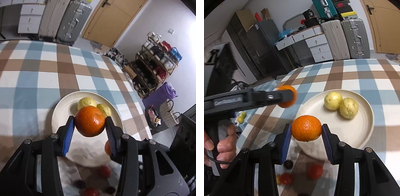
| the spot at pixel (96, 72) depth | 39.1 centimetres |
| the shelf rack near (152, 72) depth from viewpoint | 129.0 centimetres |
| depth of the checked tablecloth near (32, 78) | 21.6 centimetres |
